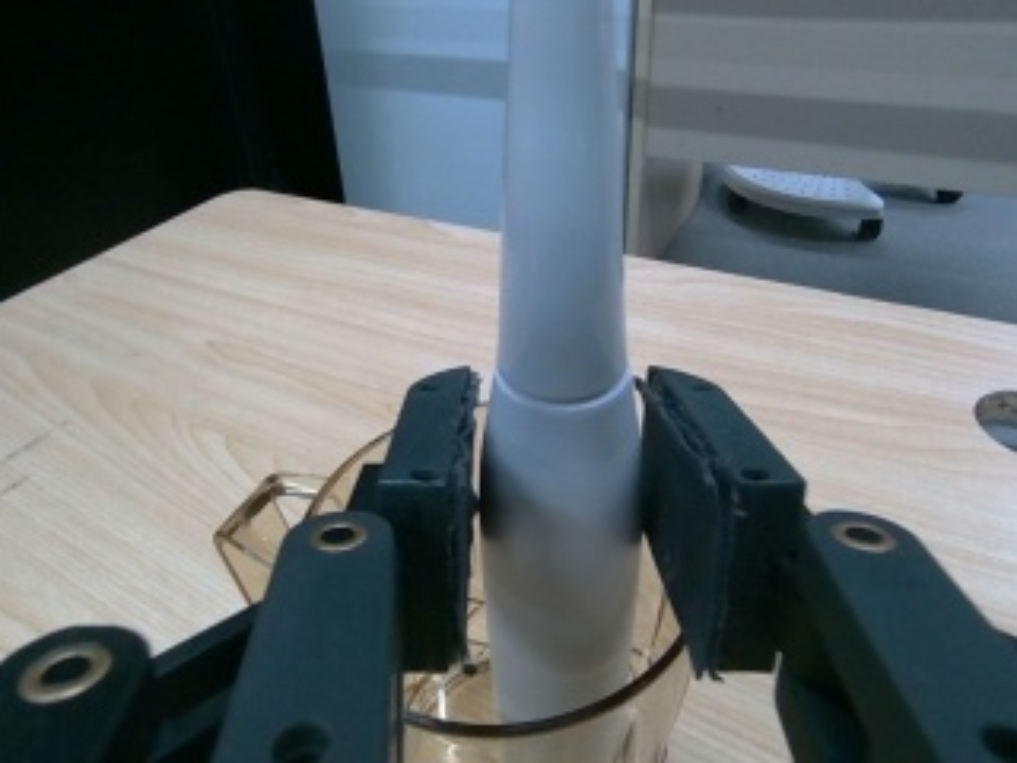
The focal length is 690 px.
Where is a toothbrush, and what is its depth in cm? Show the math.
Position in the image: (560, 240)
Edge pixels: (497, 360), (627, 360)
Size in the image = 627 - 497 = 130 px
Physical size ≈ 1.6 cm
Distance from the camera = focal length × physical size / size in the image = 690 × 1.6 / 130 = 8.5 cm
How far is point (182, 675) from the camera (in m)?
0.06
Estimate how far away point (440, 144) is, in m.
1.49
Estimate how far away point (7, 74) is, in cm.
104.6
